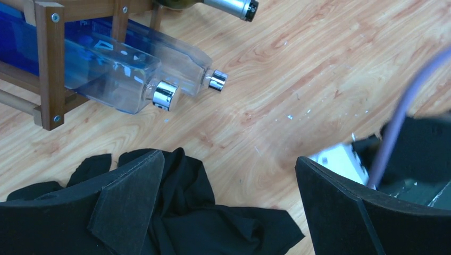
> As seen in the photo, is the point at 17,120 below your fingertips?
no
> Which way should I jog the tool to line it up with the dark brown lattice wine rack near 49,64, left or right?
left
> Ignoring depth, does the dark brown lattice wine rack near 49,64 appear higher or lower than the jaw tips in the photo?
higher
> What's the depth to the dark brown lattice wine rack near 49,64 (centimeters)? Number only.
20.4
